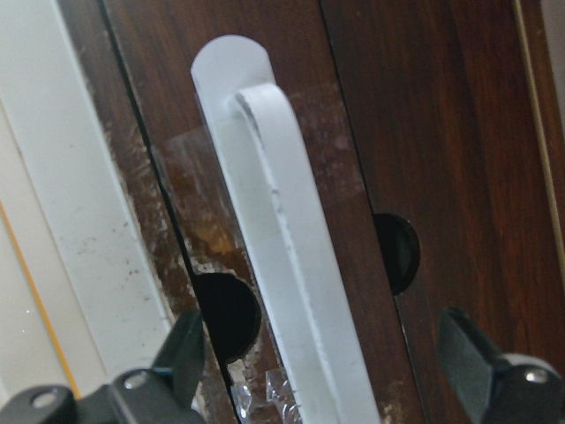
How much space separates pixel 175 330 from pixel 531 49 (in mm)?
198

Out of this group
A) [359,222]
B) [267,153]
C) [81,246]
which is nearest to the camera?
[267,153]

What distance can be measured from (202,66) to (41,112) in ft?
0.19

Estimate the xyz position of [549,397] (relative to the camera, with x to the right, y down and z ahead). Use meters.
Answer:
(0.057, 0.041, 0.090)

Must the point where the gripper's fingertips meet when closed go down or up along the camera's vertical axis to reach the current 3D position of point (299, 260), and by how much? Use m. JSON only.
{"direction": "up", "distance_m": 0.023}

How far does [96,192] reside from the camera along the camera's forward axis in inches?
5.84

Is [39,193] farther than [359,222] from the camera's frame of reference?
No

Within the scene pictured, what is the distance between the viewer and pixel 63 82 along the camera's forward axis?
0.465ft

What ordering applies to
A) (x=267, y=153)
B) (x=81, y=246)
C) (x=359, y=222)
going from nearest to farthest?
(x=267, y=153), (x=81, y=246), (x=359, y=222)

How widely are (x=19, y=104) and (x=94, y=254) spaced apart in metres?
0.06

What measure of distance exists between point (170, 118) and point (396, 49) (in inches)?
3.90

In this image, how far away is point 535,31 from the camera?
0.19 metres

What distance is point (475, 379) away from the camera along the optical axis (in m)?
0.11

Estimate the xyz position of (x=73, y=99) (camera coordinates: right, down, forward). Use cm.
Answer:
(-7.5, -3.9, 14.3)

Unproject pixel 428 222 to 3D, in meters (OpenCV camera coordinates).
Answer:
(0.063, 0.005, 0.188)

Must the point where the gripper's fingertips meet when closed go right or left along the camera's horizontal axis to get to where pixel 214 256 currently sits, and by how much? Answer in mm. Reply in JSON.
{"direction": "left", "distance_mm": 40}

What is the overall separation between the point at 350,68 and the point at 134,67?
0.275 ft

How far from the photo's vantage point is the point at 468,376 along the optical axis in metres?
0.12

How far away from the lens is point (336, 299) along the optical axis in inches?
5.45

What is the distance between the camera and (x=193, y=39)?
0.15 meters

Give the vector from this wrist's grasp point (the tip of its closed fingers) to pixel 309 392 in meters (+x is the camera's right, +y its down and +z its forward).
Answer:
(-0.004, 0.034, 0.005)

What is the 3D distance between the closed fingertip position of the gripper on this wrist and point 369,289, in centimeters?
3.3

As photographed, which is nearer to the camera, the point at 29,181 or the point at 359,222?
the point at 29,181

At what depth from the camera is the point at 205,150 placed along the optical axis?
15.5 cm

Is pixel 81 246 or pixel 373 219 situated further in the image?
pixel 373 219

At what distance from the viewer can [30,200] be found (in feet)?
0.47

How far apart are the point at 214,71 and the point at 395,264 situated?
0.11 meters
